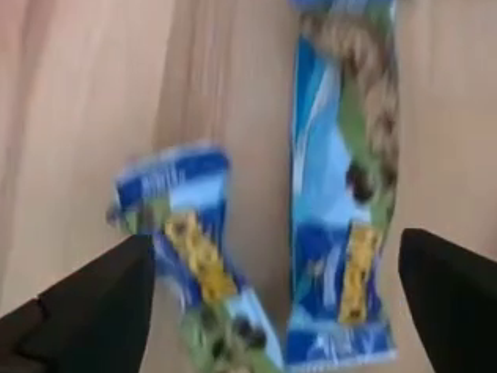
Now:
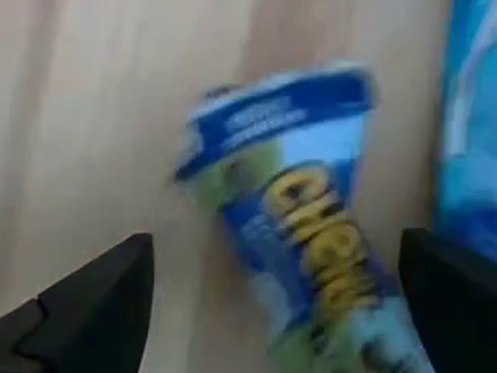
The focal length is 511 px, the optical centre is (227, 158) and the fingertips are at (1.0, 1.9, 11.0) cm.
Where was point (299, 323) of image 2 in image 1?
[193, 308]
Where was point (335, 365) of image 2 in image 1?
[218, 334]
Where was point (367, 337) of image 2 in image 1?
[232, 314]
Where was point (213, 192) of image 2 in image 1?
[132, 224]
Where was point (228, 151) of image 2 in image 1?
[139, 204]
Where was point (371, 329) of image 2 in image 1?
[234, 309]
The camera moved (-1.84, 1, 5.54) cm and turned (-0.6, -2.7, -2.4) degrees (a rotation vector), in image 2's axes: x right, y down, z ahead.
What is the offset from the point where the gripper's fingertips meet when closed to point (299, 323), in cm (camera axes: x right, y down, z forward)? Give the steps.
Same point in image 1: (193, 308)
Lens distortion: small
Without the rotation = (193, 308) rotated by (0.6, 2.7, 2.4) degrees = (211, 301)
Parallax in x = 211 − 299 = -88 px
Pixels from centre = 211 − 227 = -16 px
Depth = (focal length × move right − pixels from centre × move ahead) ÷ parallax = (511 × (-1.84) − (-16) × 5.54) ÷ (-88) = (-940.24 − (-88.64)) ÷ (-88) = -851.6 ÷ (-88) = 9.7 cm
Right of the camera = (x − centre x) × depth ÷ focal length = (299 − 227) × 9.7 ÷ 511 = 1.4 cm
Down from the camera = (y − centre y) × depth ÷ focal length = (323 − 158) × 9.7 ÷ 511 = 3.1 cm
From the fingertips = (right, down, depth) − fingertips = (1.4, 3.1, 9.7) − (1.0, 1.9, 11.0) = (0.4, 1.2, -1.3) cm
Between the fingers? yes
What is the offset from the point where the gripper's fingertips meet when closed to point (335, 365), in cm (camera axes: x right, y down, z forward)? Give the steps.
Same point in image 1: (218, 334)
Lens distortion: small
Without the rotation = (218, 334) rotated by (0.6, 2.7, 2.4) degrees = (235, 328)
Parallax in x = 235 − 335 = -100 px
Pixels from centre = 235 − 227 = 8 px
Depth = (focal length × move right − pixels from centre × move ahead) ÷ parallax = (511 × (-1.84) − 8 × 5.54) ÷ (-100) = (-940.24 − 44.32) ÷ (-100) = -984.56 ÷ (-100) = 9.8 cm
Right of the camera = (x − centre x) × depth ÷ focal length = (335 − 227) × 9.8 ÷ 511 = 2.1 cm
Down from the camera = (y − centre y) × depth ÷ focal length = (365 − 158) × 9.8 ÷ 511 = 4.0 cm
From the fingertips = (right, down, depth) − fingertips = (2.1, 4.0, 9.8) − (1.0, 1.9, 11.0) = (1.1, 2.1, -1.2) cm
Between the fingers? maybe
